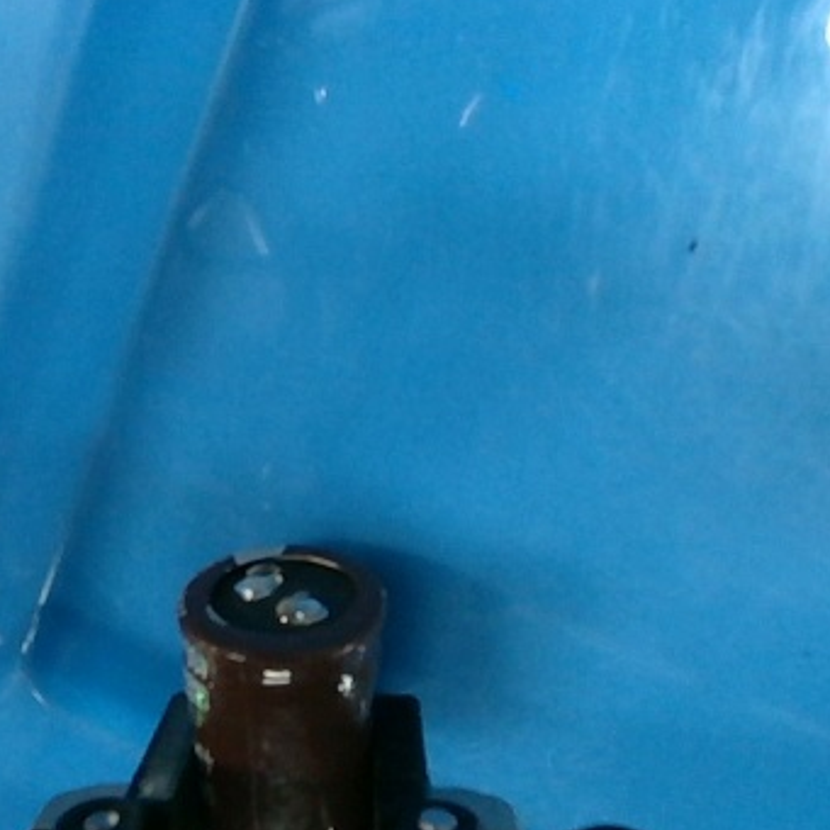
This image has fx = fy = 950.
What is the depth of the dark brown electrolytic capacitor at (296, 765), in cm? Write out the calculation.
Actual size ≈ 2.4 cm
Opposite edges: (203, 765), (368, 765)
Size in the image = 368 − 203 = 165 px
Depth = focal length × actual size ÷ size in the image = 950 × 2.4 ÷ 165 = 13.8 cm
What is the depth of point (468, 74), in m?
0.124
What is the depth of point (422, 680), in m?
0.162
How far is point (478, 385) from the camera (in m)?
0.140
